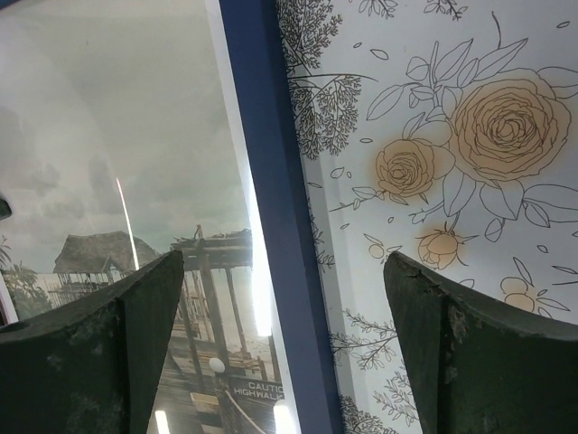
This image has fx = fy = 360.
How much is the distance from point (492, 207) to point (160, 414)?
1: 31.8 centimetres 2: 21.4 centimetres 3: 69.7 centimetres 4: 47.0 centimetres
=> 1
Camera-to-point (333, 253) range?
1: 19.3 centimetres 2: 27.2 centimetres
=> 1
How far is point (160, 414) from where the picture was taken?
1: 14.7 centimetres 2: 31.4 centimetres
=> 2
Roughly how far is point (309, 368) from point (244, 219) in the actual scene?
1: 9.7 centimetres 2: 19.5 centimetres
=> 1
